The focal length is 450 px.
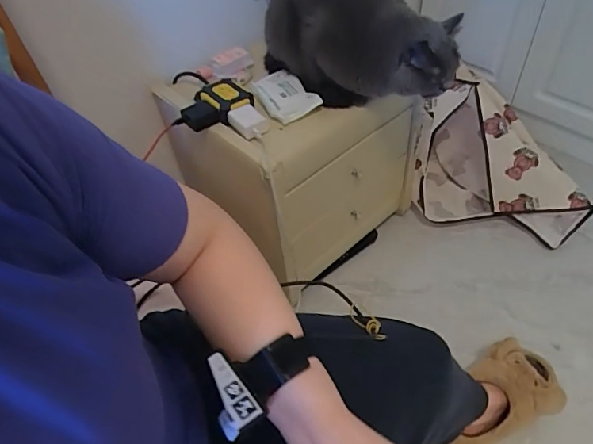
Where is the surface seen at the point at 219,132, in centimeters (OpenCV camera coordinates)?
(-14.9, -17.1, 85.7)

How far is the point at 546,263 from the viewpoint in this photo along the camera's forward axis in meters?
1.200

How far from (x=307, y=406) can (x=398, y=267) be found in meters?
0.944

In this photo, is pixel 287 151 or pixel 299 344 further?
pixel 287 151

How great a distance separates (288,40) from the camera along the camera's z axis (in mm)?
920

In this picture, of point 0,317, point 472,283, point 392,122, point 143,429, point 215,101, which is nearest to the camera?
point 0,317

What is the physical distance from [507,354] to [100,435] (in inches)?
35.09

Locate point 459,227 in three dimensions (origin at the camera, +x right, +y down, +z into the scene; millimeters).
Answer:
(473, 17, 1295)

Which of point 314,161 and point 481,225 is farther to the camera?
point 481,225

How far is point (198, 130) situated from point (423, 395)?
0.622 metres

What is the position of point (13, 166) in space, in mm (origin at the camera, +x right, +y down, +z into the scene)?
(-137, -27, 216)

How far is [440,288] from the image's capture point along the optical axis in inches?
46.56

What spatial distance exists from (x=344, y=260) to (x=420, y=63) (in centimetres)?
64.3

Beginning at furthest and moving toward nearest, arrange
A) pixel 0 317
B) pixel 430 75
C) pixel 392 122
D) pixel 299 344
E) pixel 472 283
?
pixel 472 283 → pixel 392 122 → pixel 430 75 → pixel 299 344 → pixel 0 317

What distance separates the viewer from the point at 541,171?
117.3cm

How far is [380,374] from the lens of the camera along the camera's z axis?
48.8 cm

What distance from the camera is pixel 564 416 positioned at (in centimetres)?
93.7

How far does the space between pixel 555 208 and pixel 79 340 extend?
125.6 centimetres

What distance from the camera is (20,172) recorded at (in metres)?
0.219

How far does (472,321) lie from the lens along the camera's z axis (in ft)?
3.680

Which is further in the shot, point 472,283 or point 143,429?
point 472,283

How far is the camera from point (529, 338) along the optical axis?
105.6cm

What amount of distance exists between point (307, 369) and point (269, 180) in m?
0.458
